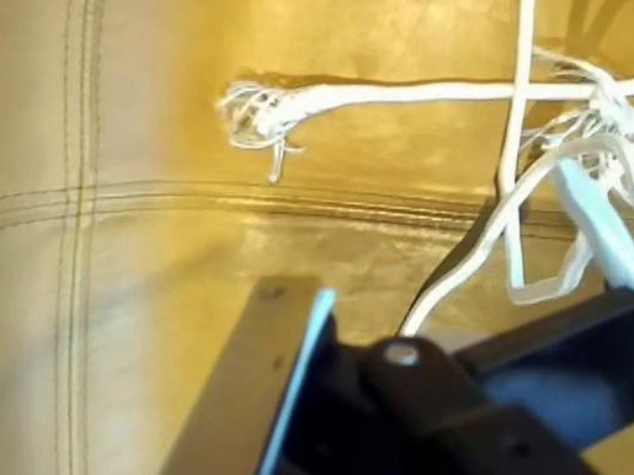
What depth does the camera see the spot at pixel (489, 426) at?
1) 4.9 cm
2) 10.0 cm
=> 2)
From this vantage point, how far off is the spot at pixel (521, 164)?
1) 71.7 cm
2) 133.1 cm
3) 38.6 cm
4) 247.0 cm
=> 3)
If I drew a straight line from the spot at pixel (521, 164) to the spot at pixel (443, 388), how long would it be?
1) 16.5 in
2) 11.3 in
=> 2)
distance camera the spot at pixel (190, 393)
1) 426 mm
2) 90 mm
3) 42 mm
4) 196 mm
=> 1)
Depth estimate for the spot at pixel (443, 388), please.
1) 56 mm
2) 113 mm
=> 2)
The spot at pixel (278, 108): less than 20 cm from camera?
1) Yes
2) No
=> 2)
